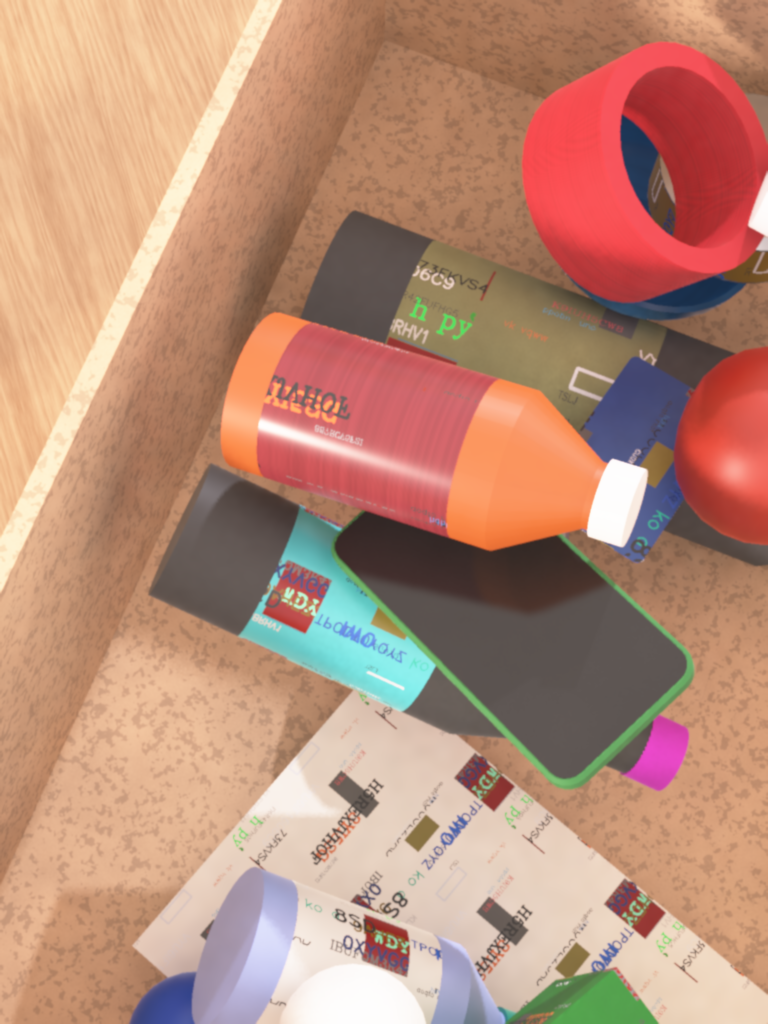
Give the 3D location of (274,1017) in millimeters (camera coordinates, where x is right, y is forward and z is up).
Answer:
(-42, 730, -196)

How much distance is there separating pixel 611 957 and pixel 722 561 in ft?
0.646

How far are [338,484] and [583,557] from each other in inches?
3.89

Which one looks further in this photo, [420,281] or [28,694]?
[420,281]

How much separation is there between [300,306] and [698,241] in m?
0.223

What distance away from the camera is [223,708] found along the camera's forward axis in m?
0.876

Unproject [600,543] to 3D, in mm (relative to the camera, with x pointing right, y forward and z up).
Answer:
(104, 902, -15)

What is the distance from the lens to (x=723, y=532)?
779 mm

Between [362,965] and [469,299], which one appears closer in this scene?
[362,965]

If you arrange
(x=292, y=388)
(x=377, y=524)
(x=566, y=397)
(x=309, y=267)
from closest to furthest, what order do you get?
1. (x=292, y=388)
2. (x=377, y=524)
3. (x=566, y=397)
4. (x=309, y=267)

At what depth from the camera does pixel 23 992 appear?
0.839 m

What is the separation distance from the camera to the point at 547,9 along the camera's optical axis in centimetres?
89.1

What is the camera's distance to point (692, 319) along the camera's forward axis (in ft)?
3.070

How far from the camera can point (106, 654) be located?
882mm

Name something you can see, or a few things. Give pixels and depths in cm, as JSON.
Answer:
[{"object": "bottle", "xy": [418, 440], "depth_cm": 68.7}]

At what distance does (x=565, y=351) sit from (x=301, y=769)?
0.221 meters

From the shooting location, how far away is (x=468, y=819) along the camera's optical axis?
0.844m

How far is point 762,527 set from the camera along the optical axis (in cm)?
76.0
